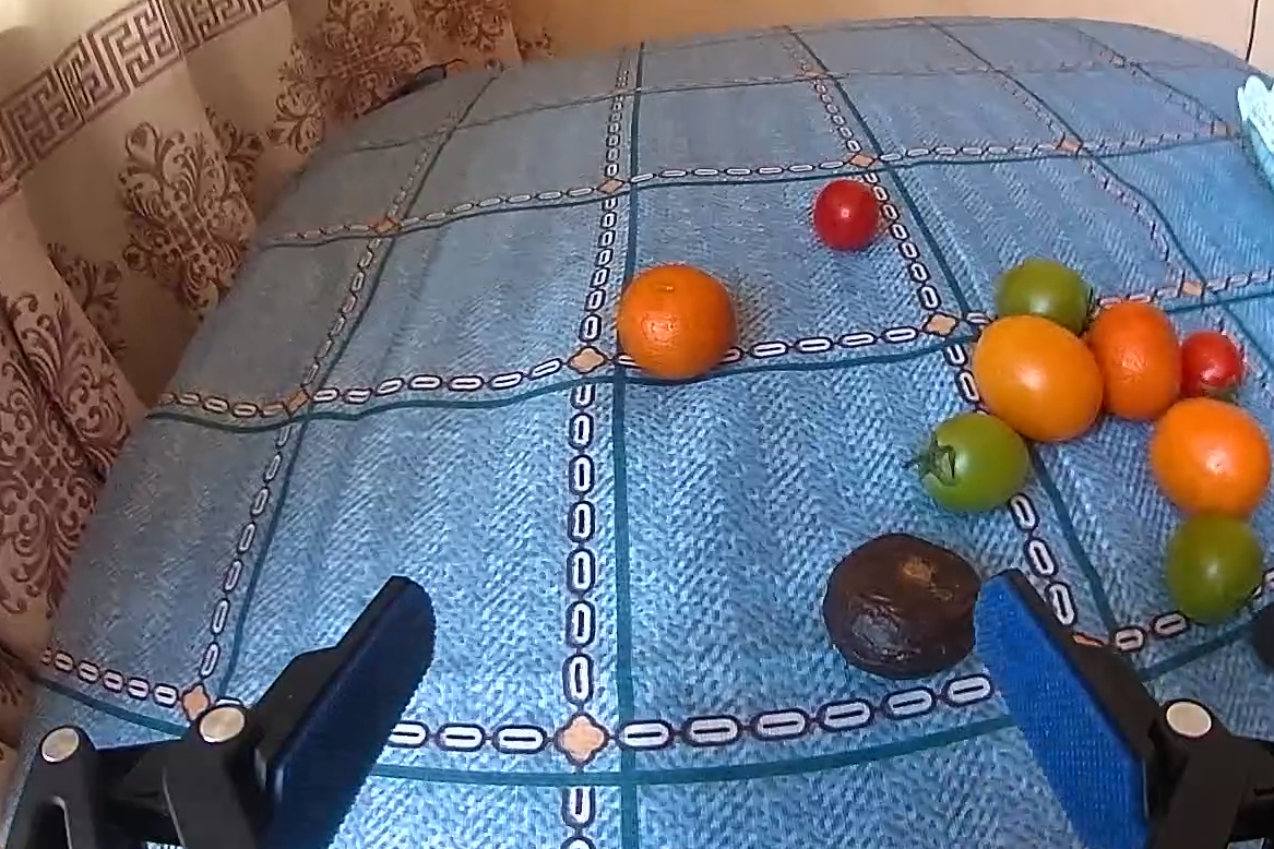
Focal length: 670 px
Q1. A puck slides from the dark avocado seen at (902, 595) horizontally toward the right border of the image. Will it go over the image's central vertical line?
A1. no

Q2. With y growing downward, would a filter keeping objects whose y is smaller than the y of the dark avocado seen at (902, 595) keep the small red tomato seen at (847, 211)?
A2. yes

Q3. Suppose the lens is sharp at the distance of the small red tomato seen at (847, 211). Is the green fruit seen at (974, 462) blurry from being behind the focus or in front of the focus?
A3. in front of the focus

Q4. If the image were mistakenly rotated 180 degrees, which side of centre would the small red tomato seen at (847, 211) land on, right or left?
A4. left

